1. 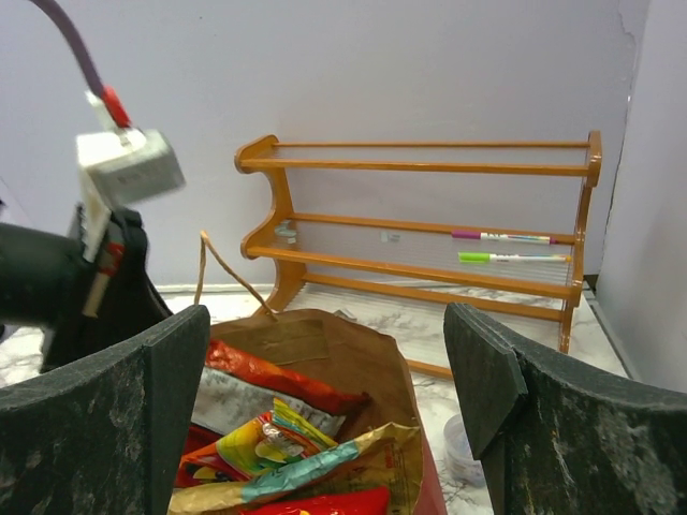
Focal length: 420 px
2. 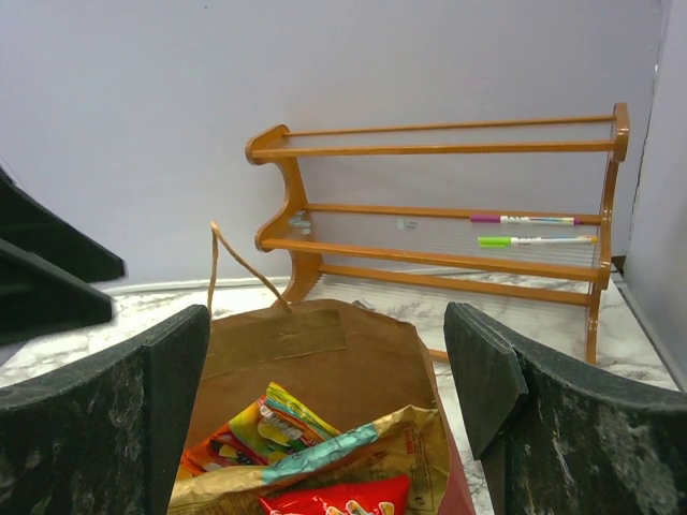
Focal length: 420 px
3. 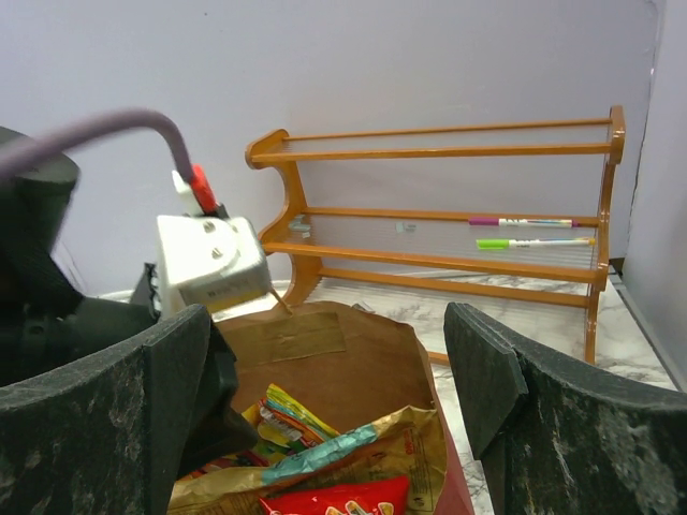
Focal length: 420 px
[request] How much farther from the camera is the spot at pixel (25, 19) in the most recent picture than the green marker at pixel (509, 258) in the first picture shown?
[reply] 12.6 centimetres
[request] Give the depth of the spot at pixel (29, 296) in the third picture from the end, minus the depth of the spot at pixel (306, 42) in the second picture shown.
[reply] -40.9 centimetres
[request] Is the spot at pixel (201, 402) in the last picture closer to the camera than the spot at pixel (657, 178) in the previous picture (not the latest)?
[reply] yes
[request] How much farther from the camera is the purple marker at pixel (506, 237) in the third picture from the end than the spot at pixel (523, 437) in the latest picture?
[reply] 51.1 centimetres
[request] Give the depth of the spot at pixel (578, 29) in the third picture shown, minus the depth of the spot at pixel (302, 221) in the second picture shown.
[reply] -15.1 centimetres
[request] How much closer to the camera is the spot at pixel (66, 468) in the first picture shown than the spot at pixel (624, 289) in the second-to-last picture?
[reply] 61.1 centimetres
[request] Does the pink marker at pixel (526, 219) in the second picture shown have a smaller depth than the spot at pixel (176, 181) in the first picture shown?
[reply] no
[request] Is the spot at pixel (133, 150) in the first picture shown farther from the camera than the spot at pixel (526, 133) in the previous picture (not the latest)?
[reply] no
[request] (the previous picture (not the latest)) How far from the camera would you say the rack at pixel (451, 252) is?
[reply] 56.5 centimetres
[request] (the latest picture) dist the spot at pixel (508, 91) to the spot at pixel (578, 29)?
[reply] 11.4 centimetres
